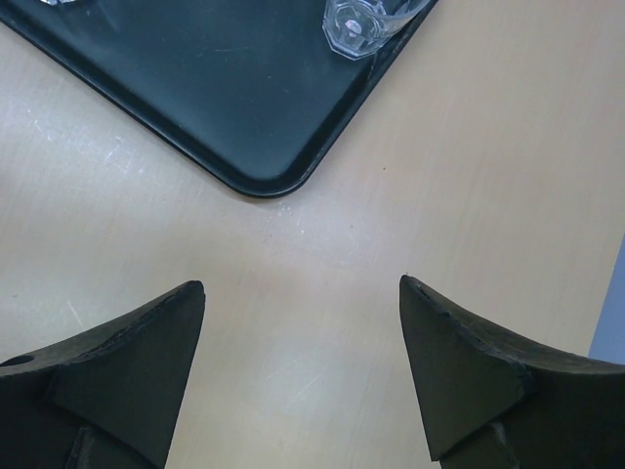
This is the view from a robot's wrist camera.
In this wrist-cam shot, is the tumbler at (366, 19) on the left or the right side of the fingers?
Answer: Right
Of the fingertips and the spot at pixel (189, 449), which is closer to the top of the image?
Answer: The fingertips
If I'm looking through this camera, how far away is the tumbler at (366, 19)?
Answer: 289 millimeters
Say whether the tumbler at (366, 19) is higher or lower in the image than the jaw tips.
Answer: Higher
